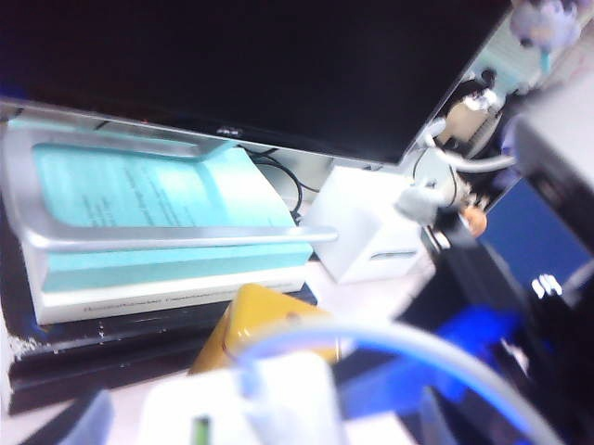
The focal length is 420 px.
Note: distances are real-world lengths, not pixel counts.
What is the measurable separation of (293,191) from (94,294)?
405 mm

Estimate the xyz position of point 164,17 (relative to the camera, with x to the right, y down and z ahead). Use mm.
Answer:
(-89, -131, 269)

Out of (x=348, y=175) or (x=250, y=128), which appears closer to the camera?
(x=250, y=128)

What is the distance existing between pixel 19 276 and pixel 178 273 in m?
0.115

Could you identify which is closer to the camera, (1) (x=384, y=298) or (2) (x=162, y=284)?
(2) (x=162, y=284)

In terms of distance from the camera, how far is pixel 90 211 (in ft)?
1.097

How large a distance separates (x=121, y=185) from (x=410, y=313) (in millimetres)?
317

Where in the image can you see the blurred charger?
(268, 399)

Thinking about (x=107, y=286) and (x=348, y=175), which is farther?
(x=348, y=175)

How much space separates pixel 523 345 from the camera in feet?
0.427

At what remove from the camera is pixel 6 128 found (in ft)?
1.158

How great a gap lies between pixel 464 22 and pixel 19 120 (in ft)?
1.391

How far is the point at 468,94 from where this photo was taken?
4.051 m

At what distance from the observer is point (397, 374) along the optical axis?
13.1cm

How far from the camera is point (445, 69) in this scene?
1.489ft

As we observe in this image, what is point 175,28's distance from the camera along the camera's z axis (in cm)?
27.7

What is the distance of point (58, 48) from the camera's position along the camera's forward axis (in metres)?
0.251

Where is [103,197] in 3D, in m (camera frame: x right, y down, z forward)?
(-0.169, -0.022, 0.356)
